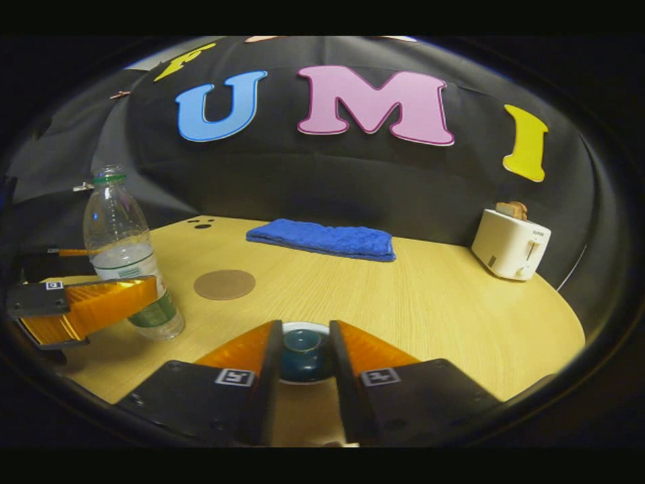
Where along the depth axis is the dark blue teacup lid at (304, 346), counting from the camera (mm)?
114 millimetres
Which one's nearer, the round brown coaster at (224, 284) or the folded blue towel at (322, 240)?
the round brown coaster
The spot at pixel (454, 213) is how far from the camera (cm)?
47.6 centimetres
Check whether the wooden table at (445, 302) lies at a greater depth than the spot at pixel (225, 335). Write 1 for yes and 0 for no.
1
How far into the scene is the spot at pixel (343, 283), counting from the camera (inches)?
12.4 inches
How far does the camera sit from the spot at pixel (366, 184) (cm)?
50.0 centimetres
